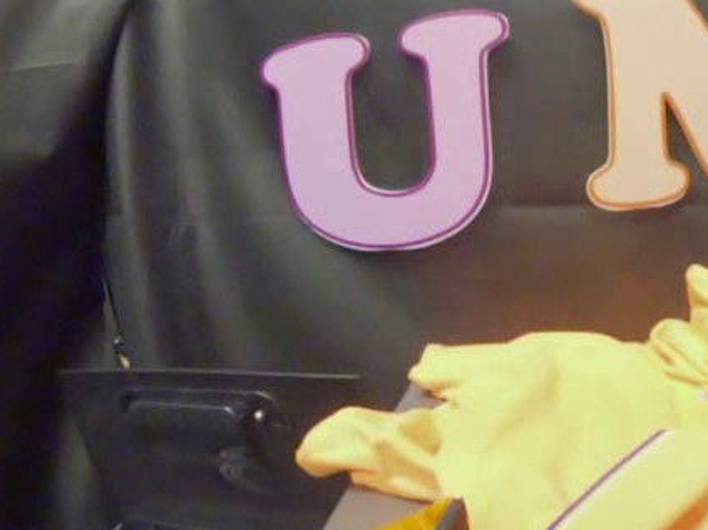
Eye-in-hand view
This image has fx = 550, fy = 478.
<question>Tell me how far into the scene the raised lid located at (201, 450) sits, measured from the camera. Report lengths in inches.</question>
<answer>17.6 inches.</answer>
<question>Tell me: the surface at (544, 198) or the surface at (143, 256), which is nearer the camera?</question>
<answer>The surface at (544, 198).</answer>
<question>Is the surface at (643, 124) more than 35 inches from where the picture was taken? Reply YES or NO.</question>
<answer>NO.</answer>
<question>Tell me the distance from the viewpoint to the surface at (682, 310). Report lengths in inches.</question>
<answer>19.5 inches.</answer>
<question>I'm wondering how far the surface at (487, 276) is from the raised lid located at (201, 450). Report lengths in inches.</question>
<answer>14.0 inches.</answer>
<question>What's the distance to the surface at (487, 276) from the camera position (inches)?</question>
<answer>22.7 inches.</answer>
<question>Give me the depth of the surface at (375, 119). Report lengths in inches.</question>
<answer>23.9 inches.</answer>
<question>Give the 3D distance separating the surface at (544, 198) and the surface at (375, 119). Report lengths in inches.</question>
<answer>8.6 inches.</answer>
